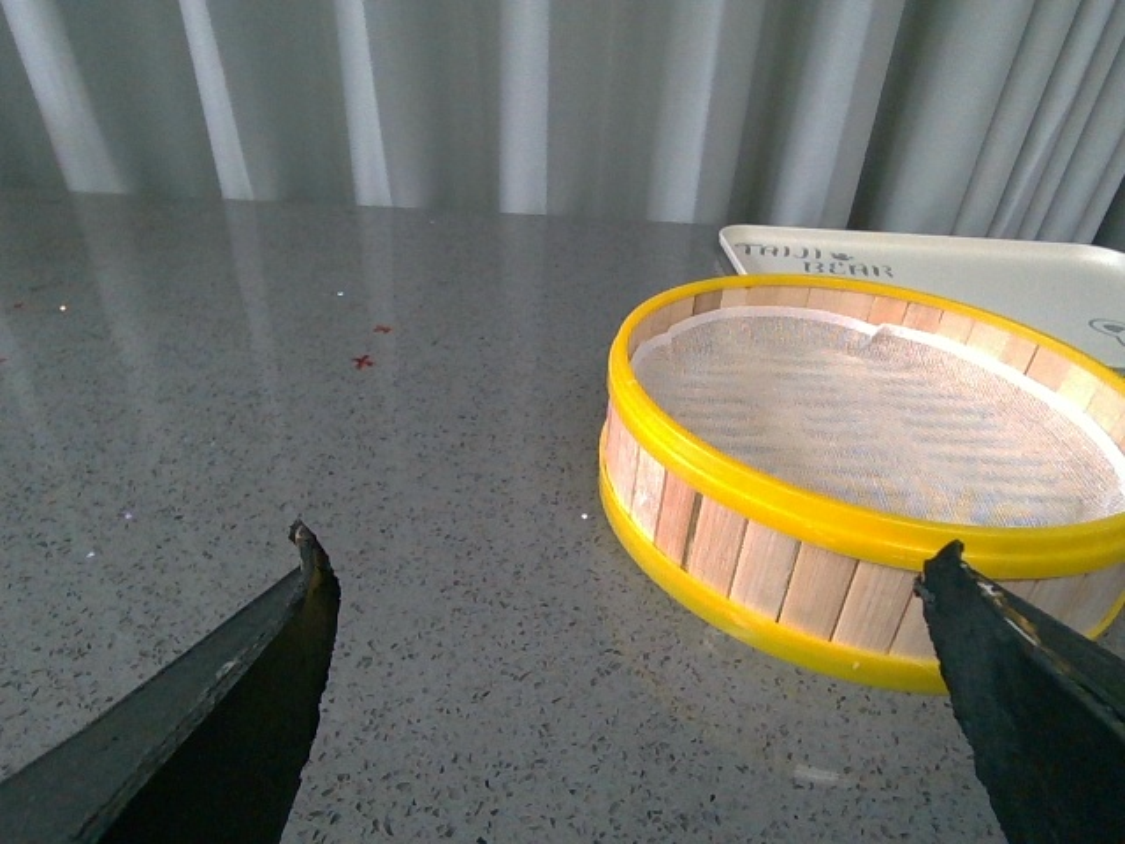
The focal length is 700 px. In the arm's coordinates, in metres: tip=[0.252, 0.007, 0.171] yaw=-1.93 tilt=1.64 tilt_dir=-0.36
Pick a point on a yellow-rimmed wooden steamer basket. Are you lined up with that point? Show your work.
Yellow-rimmed wooden steamer basket: pixel (798, 570)
Where the gripper would land if lowered vertically: below the image
Offset right in the image ≈ 0.070 m
Offset up in the image ≈ 0.099 m
Image right, in the arm's axes = (cos(yaw), sin(yaw)) = (cos(-1.93), sin(-1.93)) = (-0.352, -0.936)
Image up, in the arm's axes = (-sin(yaw), cos(yaw)) = (0.936, -0.352)
Move = offset right · image right + offset up · image up = 0.070 · (-0.352, -0.936) + 0.099 · (0.936, -0.352) = (0.068, -0.100) m
Target = tip + move = (0.252, 0.007) + (0.068, -0.100) = (0.320, -0.093) m
Distance to move = √(0.068² + (-0.100)²) = 0.121 m
Lined up (within 0.02 m)? 0.121 ≥ 0.02, so no
